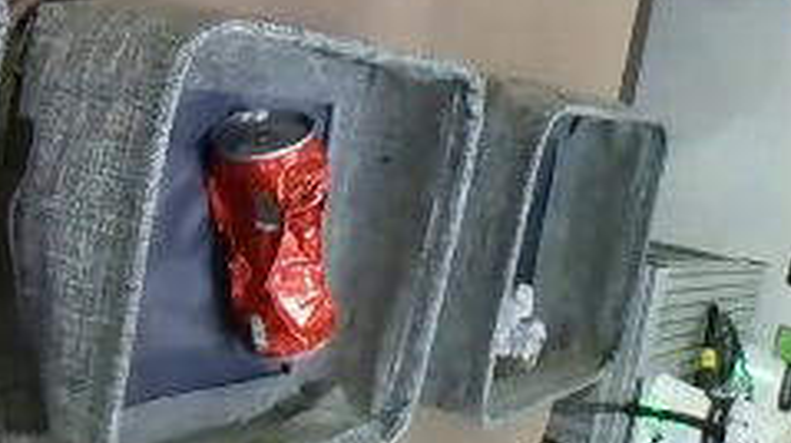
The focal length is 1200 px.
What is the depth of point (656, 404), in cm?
206.3
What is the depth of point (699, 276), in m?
2.335
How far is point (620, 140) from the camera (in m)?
1.004
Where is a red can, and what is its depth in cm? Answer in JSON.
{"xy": [269, 173], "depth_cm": 55.0}
